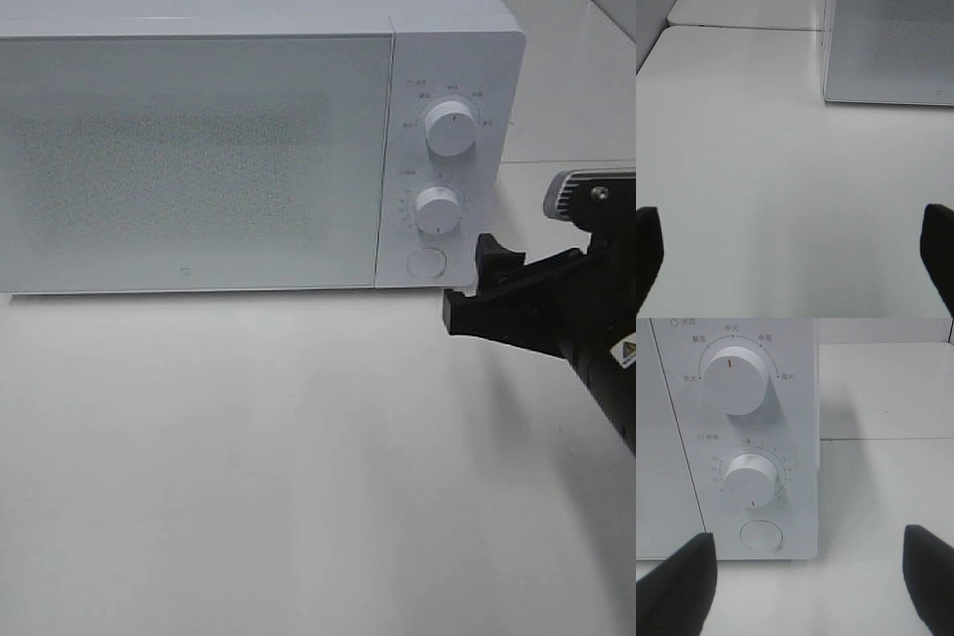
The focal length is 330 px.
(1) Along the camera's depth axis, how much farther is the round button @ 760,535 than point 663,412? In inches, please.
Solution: In this image, the round button @ 760,535 is behind point 663,412 by roughly 2.3 in.
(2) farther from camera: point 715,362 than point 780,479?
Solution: no
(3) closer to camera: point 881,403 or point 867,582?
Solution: In the comparison between point 881,403 and point 867,582, the closer to the camera is point 867,582.
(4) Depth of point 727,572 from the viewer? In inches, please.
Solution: In camera coordinates, point 727,572 has a depth of 12.3 in.
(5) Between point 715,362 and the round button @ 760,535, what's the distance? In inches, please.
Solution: Between point 715,362 and the round button @ 760,535, the distance is 5.9 in.
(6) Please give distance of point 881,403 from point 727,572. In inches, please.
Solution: The estimated distance from point 727,572 to point 881,403 is 17.5 in.
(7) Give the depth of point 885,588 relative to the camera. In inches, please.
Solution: As far as I can tell, point 885,588 is 11.4 in from the camera.
